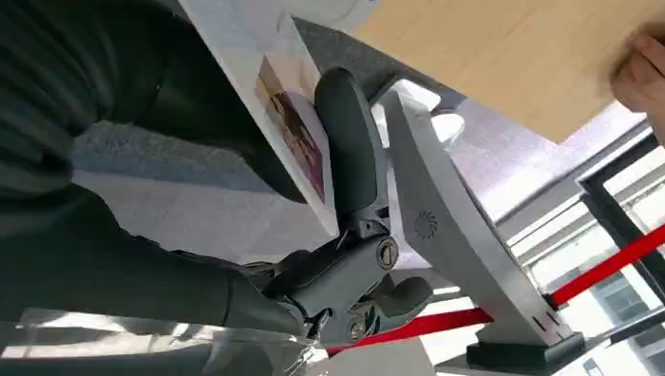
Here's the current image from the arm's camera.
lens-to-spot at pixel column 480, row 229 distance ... 4 ft
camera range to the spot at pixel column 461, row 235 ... 4 ft
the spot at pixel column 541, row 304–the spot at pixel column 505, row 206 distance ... 6 ft
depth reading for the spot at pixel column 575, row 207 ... 11 ft
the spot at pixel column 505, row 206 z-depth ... 10 ft
